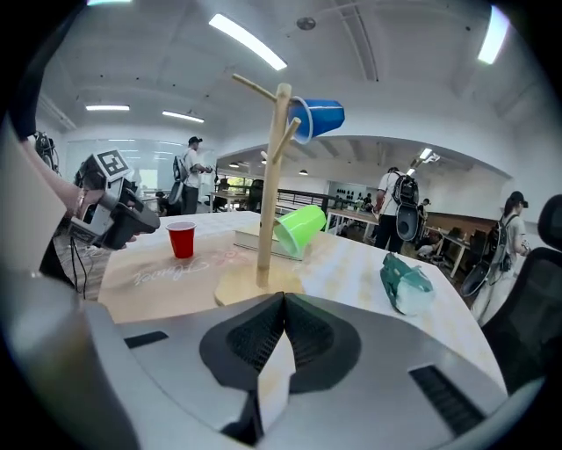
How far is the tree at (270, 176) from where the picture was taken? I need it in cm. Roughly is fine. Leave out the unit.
18
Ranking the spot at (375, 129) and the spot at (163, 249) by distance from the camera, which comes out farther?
spot at (375, 129)
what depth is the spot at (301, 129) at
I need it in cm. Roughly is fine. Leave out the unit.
18
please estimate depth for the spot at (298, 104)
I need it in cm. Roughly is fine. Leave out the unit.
15
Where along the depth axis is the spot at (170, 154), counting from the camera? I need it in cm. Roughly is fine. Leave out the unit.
354
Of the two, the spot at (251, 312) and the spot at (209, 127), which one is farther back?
spot at (209, 127)
